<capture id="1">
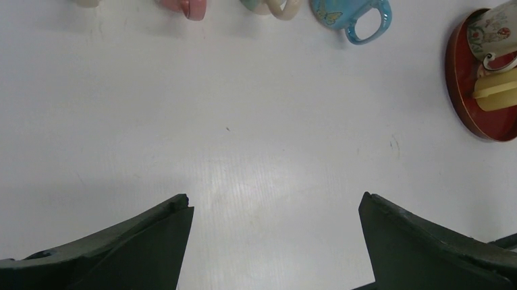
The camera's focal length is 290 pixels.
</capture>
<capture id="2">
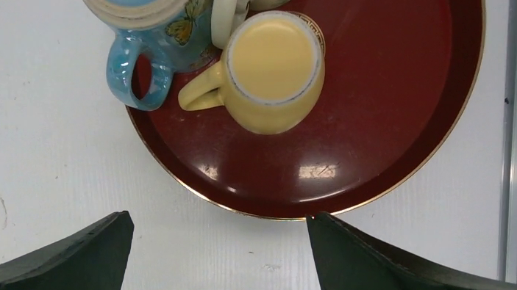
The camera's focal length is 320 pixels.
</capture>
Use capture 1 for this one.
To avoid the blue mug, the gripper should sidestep left.
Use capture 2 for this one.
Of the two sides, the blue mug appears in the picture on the left.
